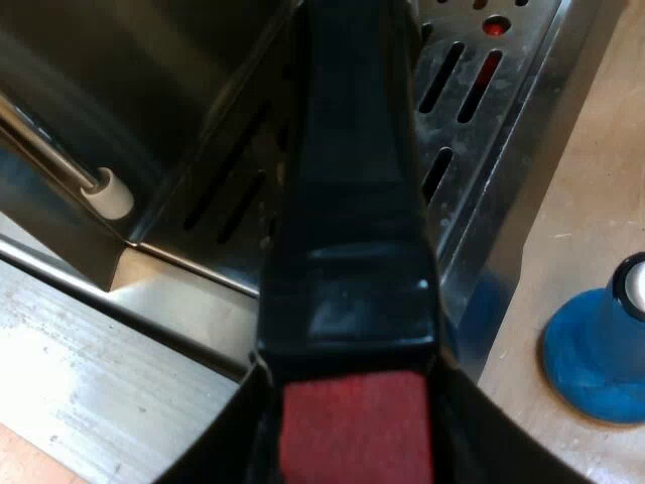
- Find the depth of the drip tray at pixel (x=474, y=121).
- Depth: 22.9 centimeters.
- How far is the dark handle at pixel (x=353, y=202) from me, looking through this camera?
- Estimated at 9.6 centimeters.
- Work out how far the dark handle at pixel (x=353, y=202) is from the blue tamper at pixel (x=600, y=348).
- That's roughly 14.5 centimeters.
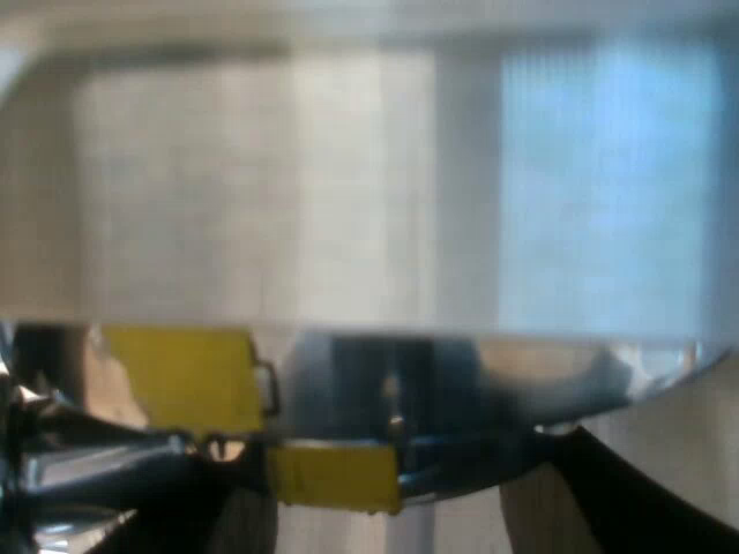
- Find the depth of the surface at (x=568, y=498).
- Depth: 8.1 centimeters.
- How far is the surface at (x=543, y=471) from me, looking through this camera?
- Estimated at 8.9 centimeters.
- Work out how far the surface at (x=601, y=519) is from the surface at (x=525, y=517).
- That's roughly 2.6 centimeters.
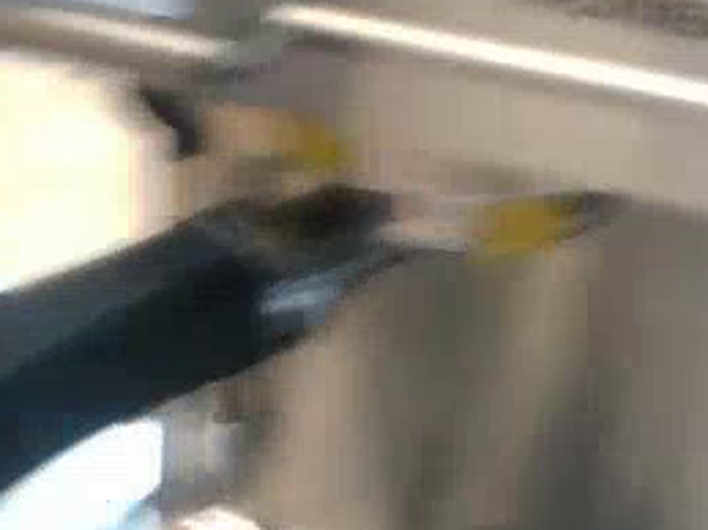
- Find the depth of the handle at pixel (x=64, y=353).
- Depth: 23.1 centimeters.
- How far is the surface at (x=690, y=334) from me, looking through this camera?
- Estimated at 34.8 centimeters.
- Work out how far the surface at (x=127, y=416) is from the handle at pixel (x=64, y=353).
- That's roughly 1.5 centimeters.
